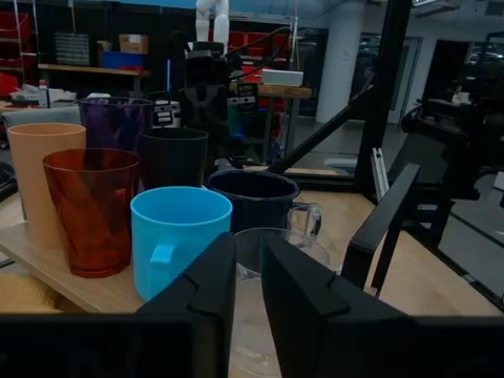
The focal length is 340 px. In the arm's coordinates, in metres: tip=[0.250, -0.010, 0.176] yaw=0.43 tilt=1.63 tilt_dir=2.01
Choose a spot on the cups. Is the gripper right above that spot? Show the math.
Cups: at (181, 236)
Going straight down, the gripper lands: below the image
Error right in the image ≈ -0.037 m
Error up in the image ≈ 0.135 m
Image right, in the arm's axes = (cos(yaw), sin(yaw)) = (cos(0.43), sin(0.43)) = (0.909, 0.417)
Image up, in the arm's axes = (-sin(yaw), cos(yaw)) = (-0.417, 0.909)
Move = error right × image right + error up × image up = -0.037 × (0.909, 0.417) + 0.135 × (-0.417, 0.909) = (-0.090, 0.107) m
New position = tip + move = (0.250, -0.010) + (-0.090, 0.107) = (0.160, 0.097) m
Length of the move = √((-0.090)² + 0.107²) = 0.140 m
Lined up (within 0.02 m)? 0.140 ≥ 0.02, so no
